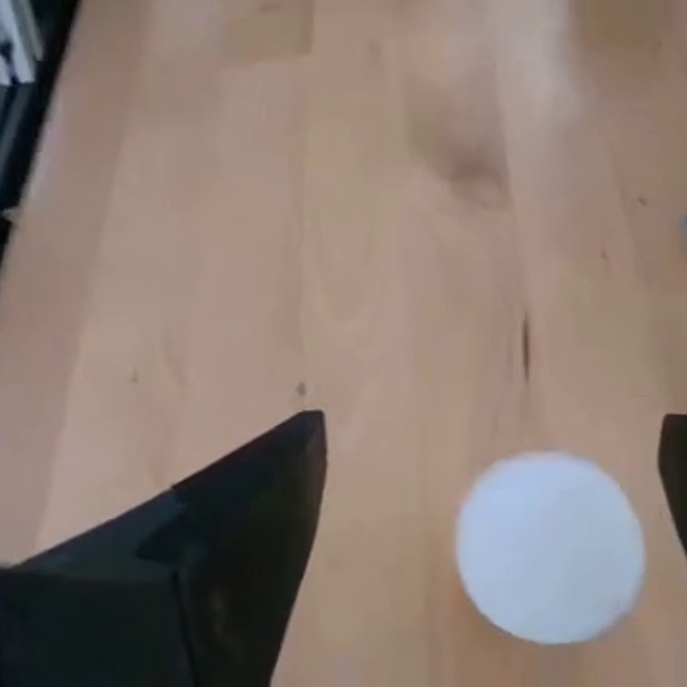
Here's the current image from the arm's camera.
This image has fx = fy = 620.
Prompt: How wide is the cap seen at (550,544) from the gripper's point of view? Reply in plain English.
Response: From the image, the width of the cap seen at (550,544) is estimated at 4.5 centimeters.

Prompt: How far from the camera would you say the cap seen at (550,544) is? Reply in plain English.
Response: The estimated depth of the cap seen at (550,544) from the camera is 14.6 centimeters.

